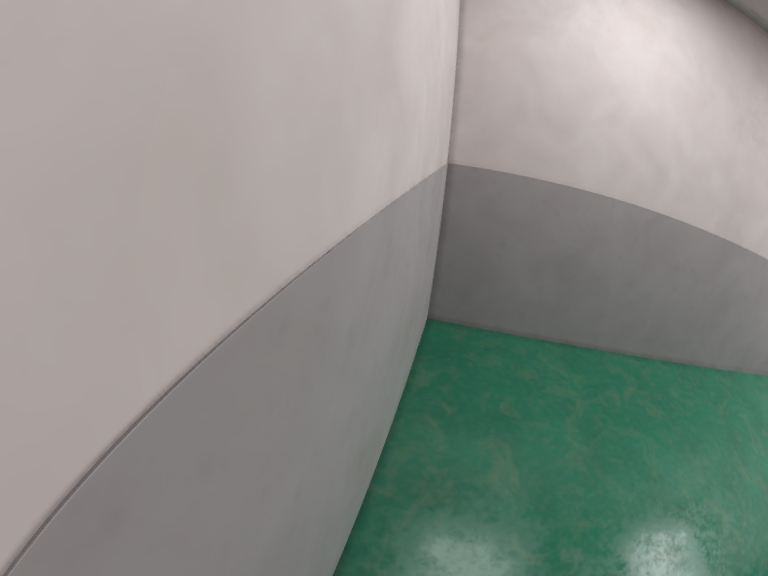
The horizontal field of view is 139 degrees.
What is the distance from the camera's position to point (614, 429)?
133.5cm

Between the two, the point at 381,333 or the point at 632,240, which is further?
the point at 632,240

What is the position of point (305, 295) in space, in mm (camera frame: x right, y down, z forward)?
(-86, 8, 342)

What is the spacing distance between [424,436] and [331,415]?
1.03 m

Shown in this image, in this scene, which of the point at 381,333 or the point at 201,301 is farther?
the point at 381,333

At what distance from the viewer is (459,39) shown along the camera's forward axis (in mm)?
1416

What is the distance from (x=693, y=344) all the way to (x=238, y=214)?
3.09m

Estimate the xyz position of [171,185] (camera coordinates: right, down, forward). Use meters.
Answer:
(-0.122, -0.059, 0.147)

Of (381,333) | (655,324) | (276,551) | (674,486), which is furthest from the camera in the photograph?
(655,324)

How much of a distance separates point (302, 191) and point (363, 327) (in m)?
0.36

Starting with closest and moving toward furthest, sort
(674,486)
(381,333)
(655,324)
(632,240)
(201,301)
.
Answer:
(201,301), (381,333), (674,486), (632,240), (655,324)

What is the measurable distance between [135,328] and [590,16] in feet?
7.60

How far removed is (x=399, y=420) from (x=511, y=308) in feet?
3.71

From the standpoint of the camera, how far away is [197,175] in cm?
16.5

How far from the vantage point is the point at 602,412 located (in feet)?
4.78

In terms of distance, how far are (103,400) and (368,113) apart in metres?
0.46

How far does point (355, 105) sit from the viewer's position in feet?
1.21

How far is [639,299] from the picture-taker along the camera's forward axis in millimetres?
1742

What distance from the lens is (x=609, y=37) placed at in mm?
1112

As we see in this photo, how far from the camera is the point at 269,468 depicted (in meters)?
0.31

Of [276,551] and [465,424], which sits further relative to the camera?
[465,424]

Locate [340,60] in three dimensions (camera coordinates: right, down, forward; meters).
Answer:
(-0.050, -0.260, 0.296)

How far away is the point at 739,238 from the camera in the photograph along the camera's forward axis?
1255 mm
